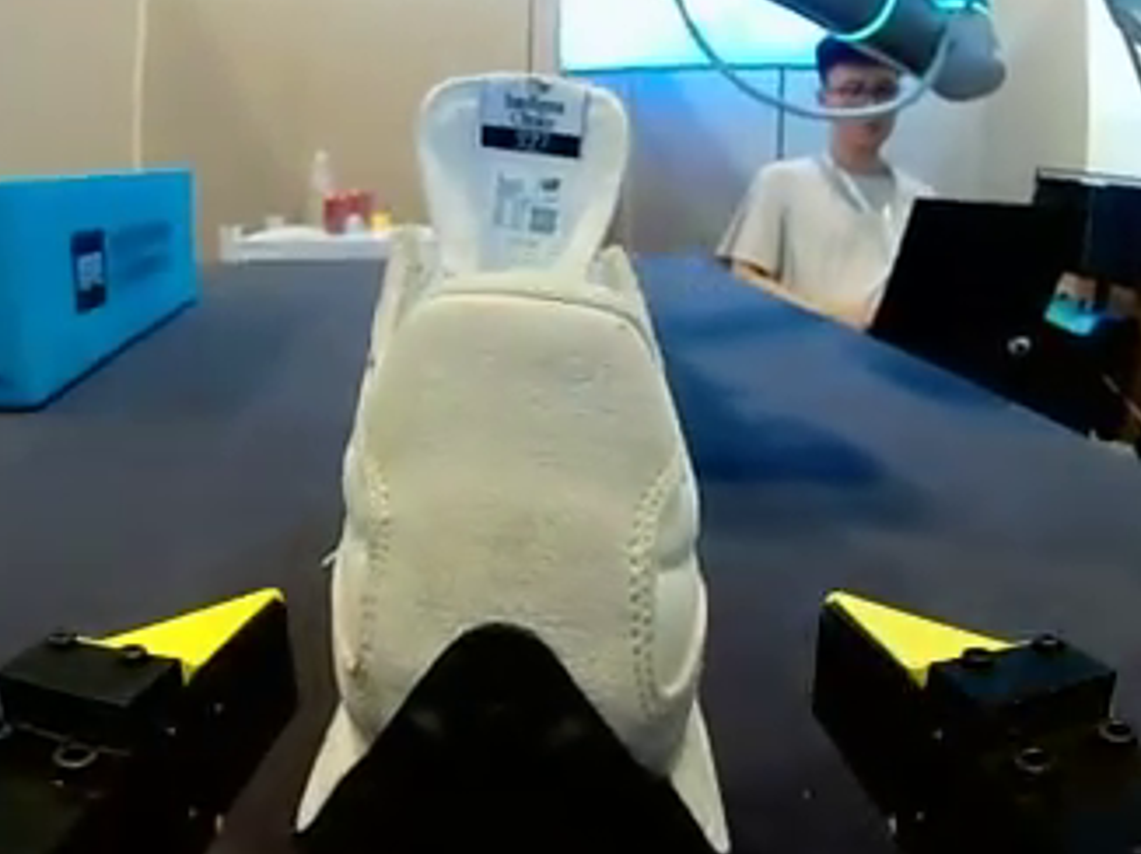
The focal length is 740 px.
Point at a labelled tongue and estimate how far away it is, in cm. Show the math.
Position in the image: (523, 152)
Edge pixels: (420, 171), (623, 176)
Span in the image = sqrt((623 - 420)^2 + (176 - 171)^2) = 203 px
Real span: about 6.9 cm
Distance = focal length * real span / span in the image = 740 * 6.9 / 203 = 25.2 cm
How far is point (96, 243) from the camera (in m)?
0.463
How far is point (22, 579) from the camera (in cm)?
20.8
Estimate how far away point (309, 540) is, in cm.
26.6
